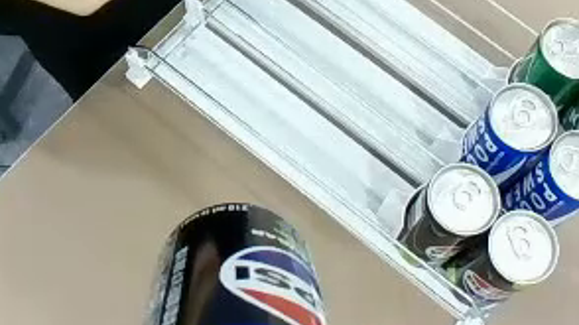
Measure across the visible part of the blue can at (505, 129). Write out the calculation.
Physical span ≈ 4.6 cm
Opposite edges: (485, 113), (537, 153)
Span in the image = sqrt((537 - 485)^2 + (153 - 113)^2) = 66 px
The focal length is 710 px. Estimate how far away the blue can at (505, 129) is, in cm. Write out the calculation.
Depth = focal length * physical span / span in the image = 710 * 4.6 / 66 = 49.5 cm
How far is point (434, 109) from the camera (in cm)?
61.8
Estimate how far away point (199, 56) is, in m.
0.64
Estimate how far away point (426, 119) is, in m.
0.61
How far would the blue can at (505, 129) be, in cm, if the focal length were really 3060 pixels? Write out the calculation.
Depth = focal length * physical span / span in the image = 3060 * 4.6 / 66 = 213.3 cm
